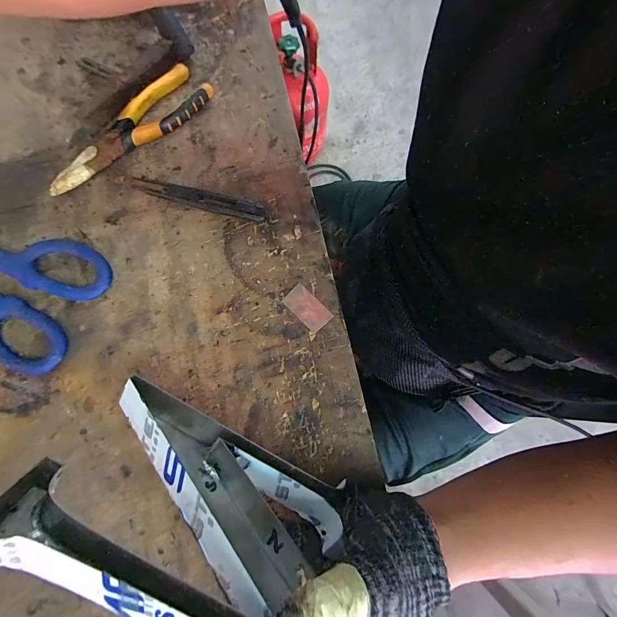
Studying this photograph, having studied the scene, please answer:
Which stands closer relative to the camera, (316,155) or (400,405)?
(400,405)

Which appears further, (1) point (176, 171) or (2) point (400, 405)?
(2) point (400, 405)

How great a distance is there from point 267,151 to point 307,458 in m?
0.304

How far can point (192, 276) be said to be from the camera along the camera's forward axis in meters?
0.308

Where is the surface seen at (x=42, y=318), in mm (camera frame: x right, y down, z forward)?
(-237, 9, 286)

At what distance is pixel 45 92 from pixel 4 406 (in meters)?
0.337

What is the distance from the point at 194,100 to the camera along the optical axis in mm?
339

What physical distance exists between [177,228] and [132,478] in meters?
0.228

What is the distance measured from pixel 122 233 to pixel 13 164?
0.483ft

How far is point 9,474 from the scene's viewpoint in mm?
262

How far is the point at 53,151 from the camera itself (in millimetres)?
340

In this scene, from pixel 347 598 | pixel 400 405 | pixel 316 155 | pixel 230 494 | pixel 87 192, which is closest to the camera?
pixel 347 598

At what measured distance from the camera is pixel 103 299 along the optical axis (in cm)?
30.1

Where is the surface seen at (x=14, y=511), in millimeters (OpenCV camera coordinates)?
(-144, 99, 157)

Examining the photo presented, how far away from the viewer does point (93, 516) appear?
26.0cm

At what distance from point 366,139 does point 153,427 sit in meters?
1.344

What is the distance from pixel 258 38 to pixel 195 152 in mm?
166

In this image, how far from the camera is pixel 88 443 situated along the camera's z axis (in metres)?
0.271

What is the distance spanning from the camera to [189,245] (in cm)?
31.6

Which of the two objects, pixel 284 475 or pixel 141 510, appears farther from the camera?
pixel 141 510

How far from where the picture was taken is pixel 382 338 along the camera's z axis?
1.311 feet

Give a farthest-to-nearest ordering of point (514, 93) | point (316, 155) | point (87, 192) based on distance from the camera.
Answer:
point (316, 155)
point (87, 192)
point (514, 93)

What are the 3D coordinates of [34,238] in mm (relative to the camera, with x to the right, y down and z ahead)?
(-268, -68, 314)
